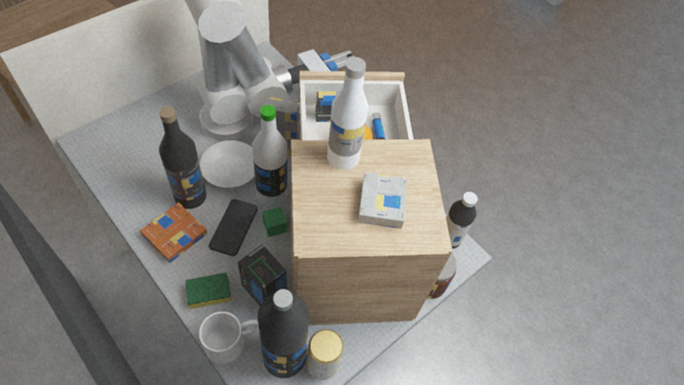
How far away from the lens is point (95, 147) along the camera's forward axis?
53.61 inches

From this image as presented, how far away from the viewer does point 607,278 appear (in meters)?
2.000

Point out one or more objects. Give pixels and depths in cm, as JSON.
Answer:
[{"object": "plate", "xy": [228, 164], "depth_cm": 136.2}, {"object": "phone", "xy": [233, 227], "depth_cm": 125.9}, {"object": "bottle", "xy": [348, 118], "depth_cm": 86.9}, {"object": "can", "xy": [324, 354], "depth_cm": 100.0}]

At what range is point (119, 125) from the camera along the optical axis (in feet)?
4.614

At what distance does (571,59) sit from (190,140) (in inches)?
85.80

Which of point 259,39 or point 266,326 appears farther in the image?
point 259,39

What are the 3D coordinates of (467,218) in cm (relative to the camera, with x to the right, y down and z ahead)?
(27.4, 5.6, 117.4)

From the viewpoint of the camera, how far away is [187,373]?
1696 mm

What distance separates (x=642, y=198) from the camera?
2.222 meters

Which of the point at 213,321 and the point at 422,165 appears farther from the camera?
the point at 213,321

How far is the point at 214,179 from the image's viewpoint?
132.4 centimetres

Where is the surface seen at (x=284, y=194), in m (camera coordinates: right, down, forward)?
(-0.138, 0.004, 1.299)

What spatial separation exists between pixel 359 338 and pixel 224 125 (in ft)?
2.096

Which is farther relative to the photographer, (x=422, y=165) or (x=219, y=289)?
(x=219, y=289)

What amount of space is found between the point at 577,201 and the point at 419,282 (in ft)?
4.739

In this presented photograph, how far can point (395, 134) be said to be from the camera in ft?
3.851

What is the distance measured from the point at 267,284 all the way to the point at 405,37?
189.5 cm

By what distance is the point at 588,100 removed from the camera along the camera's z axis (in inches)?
99.02
